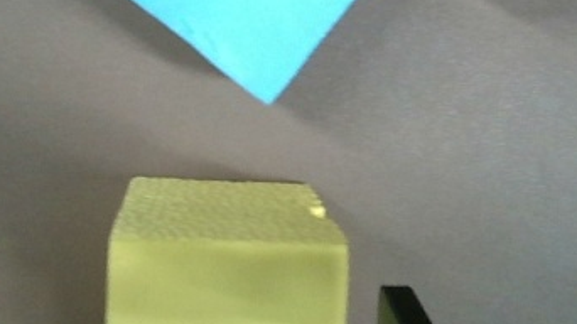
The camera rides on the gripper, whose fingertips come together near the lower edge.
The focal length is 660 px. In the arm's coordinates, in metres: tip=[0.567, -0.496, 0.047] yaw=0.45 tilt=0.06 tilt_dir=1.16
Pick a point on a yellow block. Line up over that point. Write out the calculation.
Yellow block: at (228, 270)
Going straight down, the gripper lands at: (186, 318)
Gap right in the image ≈ 0.010 m
Gap up in the image ≈ 0.016 m
Image right, in the arm's axes = (cos(yaw), sin(yaw)) = (cos(0.45), sin(0.45)) = (0.900, 0.435)
Image up, in the arm's axes = (-sin(yaw), cos(yaw)) = (-0.435, 0.900)
Move = gap right × image right + gap up × image up = 0.010 × (0.900, 0.435) + 0.016 × (-0.435, 0.900) = (0.002, 0.019) m
New position = tip + move = (0.567, -0.496) + (0.002, 0.019) = (0.569, -0.477) m
Distance to move = √(0.002² + 0.019²) = 0.019 m
Lined up to begin with (within 0.02 m)? 0.019 < 0.02, so yes
